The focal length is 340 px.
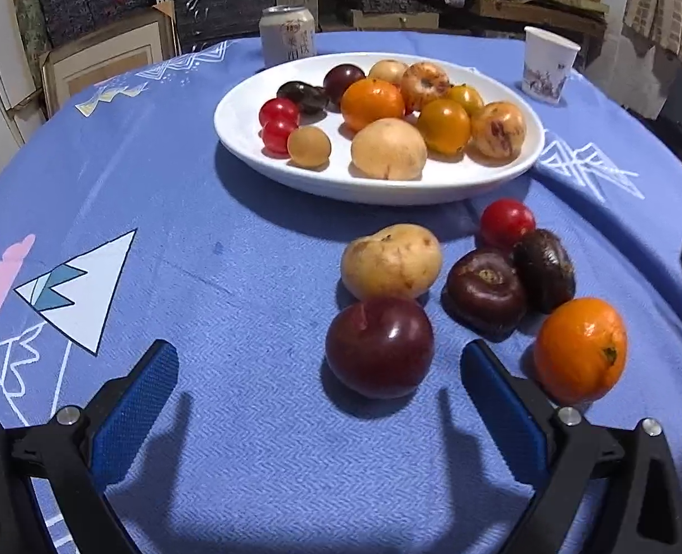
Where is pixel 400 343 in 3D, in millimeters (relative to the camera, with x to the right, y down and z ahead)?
(20, 23, 114)

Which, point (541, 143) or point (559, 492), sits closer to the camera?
point (559, 492)

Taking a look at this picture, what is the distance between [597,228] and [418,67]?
176mm

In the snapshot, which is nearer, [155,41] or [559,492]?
[559,492]

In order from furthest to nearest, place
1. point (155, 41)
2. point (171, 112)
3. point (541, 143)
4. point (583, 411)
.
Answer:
point (155, 41)
point (171, 112)
point (541, 143)
point (583, 411)

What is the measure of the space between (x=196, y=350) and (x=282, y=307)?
0.150 ft

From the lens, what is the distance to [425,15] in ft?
3.339

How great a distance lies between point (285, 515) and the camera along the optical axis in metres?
0.103

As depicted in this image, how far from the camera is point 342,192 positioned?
0.557 feet

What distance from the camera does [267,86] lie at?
10.94 inches

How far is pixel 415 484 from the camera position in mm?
110

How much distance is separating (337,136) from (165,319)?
0.584ft

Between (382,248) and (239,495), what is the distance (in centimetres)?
11.4

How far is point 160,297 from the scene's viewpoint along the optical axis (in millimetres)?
163

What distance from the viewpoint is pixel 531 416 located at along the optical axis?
71 millimetres

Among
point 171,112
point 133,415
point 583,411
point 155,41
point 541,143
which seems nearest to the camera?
point 133,415

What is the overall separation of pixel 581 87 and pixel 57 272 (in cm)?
66.5

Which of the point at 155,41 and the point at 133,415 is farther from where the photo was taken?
the point at 155,41

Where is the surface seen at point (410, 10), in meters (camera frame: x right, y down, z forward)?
(0.290, -1.002, 1.001)

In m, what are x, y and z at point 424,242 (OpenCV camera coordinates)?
(0.035, -0.014, 0.140)

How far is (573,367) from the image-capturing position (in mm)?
104

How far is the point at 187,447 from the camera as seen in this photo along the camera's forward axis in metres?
0.118

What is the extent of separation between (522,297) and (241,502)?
0.144m
